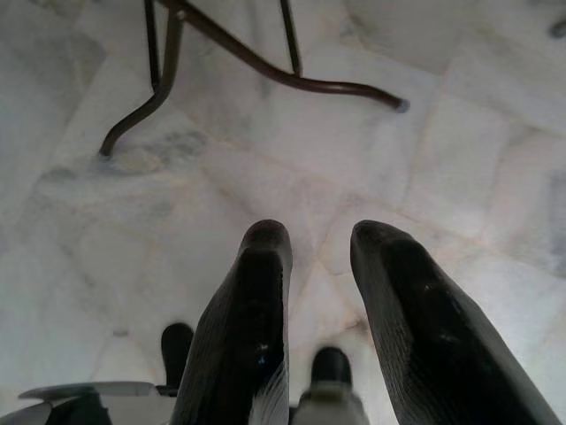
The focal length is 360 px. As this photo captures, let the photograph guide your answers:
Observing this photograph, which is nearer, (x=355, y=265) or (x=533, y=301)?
(x=355, y=265)

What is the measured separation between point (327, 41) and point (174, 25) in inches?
16.91

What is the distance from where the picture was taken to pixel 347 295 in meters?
0.659

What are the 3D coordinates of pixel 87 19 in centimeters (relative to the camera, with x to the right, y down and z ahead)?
(-49.4, -47.3, 89.6)

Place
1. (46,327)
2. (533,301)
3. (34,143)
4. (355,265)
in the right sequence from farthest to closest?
(34,143)
(46,327)
(533,301)
(355,265)

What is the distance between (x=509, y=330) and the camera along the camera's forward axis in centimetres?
62.2

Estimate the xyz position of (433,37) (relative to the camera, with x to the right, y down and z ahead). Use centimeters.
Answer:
(33.0, -37.4, 78.3)

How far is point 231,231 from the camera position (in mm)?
714

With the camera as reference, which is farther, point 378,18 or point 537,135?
point 378,18

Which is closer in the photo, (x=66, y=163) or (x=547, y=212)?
(x=547, y=212)

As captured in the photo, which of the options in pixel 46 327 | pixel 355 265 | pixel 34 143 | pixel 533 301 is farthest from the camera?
pixel 34 143

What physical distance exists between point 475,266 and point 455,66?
1.363ft

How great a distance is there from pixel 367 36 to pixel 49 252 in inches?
32.93

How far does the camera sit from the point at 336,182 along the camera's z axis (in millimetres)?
707

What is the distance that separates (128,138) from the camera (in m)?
0.807

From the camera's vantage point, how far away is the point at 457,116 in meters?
0.710

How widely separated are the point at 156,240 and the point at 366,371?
47.4 cm

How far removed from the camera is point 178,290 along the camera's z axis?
704mm

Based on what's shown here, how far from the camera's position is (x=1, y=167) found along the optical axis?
85.6 cm

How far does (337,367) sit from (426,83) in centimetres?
58.4

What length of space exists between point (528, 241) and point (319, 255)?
378 mm

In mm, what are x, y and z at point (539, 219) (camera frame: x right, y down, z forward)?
(467, 20, 651)

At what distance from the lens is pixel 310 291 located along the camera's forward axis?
2.194ft
